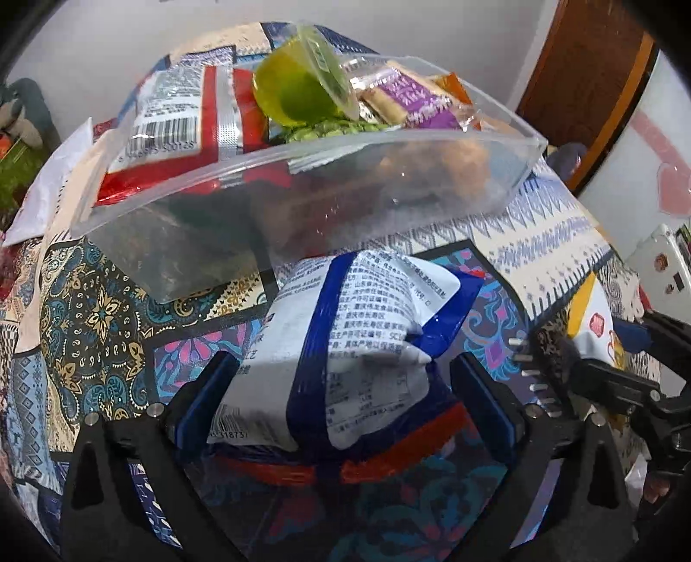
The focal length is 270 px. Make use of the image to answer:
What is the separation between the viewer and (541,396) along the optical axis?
105 mm

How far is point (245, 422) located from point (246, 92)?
0.13 meters

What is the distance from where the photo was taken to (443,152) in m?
0.10

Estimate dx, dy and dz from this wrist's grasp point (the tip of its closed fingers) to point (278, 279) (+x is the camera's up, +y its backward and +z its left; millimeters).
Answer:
(34, -3, 35)

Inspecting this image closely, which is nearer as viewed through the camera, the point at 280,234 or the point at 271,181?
the point at 271,181

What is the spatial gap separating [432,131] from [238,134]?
0.258 ft

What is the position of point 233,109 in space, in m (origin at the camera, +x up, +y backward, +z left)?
(0.070, -0.086, 0.046)

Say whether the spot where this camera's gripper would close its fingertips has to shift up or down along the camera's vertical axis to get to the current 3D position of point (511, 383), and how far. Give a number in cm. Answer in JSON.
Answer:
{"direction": "down", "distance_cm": 1.8}

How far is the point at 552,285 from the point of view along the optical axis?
0.14 m

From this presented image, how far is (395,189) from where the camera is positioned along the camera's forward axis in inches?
4.72

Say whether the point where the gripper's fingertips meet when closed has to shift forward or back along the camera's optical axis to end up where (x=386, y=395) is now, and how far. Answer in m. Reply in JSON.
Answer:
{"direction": "back", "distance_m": 0.059}

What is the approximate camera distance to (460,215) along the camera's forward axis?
6.65 inches

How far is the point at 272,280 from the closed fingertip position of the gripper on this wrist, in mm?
51

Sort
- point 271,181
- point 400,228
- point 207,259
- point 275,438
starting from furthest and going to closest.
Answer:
point 400,228
point 207,259
point 271,181
point 275,438

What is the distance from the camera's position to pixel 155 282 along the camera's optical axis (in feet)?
0.34

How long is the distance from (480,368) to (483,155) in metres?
0.10

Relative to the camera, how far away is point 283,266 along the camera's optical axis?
139 millimetres

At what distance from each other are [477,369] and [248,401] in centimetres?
7.9

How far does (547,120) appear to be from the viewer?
1.20m

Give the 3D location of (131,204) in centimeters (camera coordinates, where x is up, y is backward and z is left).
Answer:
(2.5, -6.4, 7.1)

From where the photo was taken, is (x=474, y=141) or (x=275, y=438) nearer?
(x=275, y=438)

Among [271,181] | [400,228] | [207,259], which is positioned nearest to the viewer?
[271,181]

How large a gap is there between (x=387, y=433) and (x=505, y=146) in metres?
0.15

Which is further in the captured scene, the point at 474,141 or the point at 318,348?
the point at 474,141

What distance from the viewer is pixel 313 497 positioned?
7.8 centimetres

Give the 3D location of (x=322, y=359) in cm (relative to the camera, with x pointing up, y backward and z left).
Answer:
(-2.2, -7.1, 0.6)

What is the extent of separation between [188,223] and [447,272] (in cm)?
9.8
